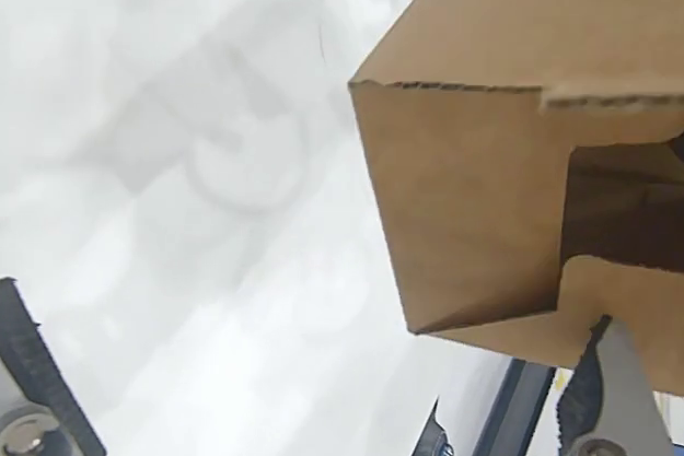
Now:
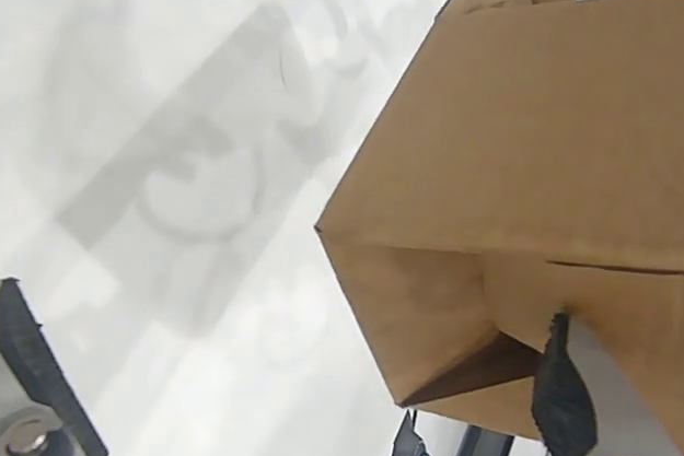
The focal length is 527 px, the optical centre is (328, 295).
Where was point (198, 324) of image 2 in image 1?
[231, 307]
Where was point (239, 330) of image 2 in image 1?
[272, 318]
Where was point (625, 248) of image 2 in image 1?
moved
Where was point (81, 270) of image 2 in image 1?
[118, 254]
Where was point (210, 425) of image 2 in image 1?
[242, 414]
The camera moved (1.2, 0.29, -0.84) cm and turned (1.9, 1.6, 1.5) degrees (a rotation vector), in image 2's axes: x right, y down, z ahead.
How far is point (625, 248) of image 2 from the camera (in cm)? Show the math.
Match in image 1: it moved, so can't triangulate
Estimated depth ~ 8.9 cm
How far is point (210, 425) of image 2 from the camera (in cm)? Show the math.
Match in image 1: (242, 414)
Lens distortion: small
With the camera's turn undone = (242, 414) rotated by (-1.9, -1.6, -1.5) degrees = (229, 436)
Parallax in x = 229 - 210 = 19 px
Pixels from centre = 229 - 328 = -99 px
Depth = (focal length * move right - pixels from centre * move ahead) / parallax = (527 * 1.2 - (-99) * (-0.84)) / 19 = (632.4 - 83.16) / 19 = 549.24 / 19 = 28.9 cm
